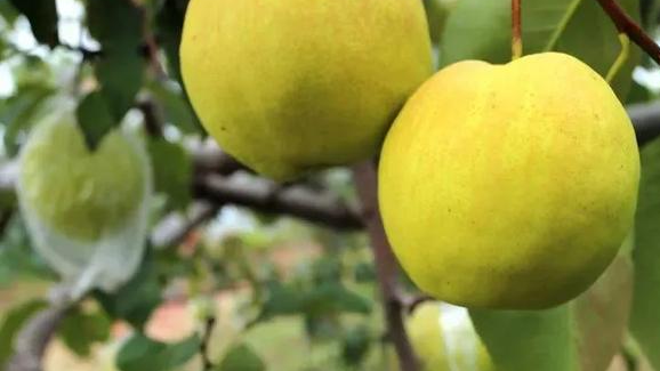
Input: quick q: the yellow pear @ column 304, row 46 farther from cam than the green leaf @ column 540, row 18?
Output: Nope
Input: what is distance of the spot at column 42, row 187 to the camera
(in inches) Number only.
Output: 27.0
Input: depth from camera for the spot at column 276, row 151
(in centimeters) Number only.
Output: 42.9
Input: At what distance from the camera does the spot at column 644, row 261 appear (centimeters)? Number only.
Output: 49.8
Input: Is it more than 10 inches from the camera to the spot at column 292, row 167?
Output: Yep
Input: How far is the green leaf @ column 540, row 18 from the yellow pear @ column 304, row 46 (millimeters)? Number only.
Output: 125
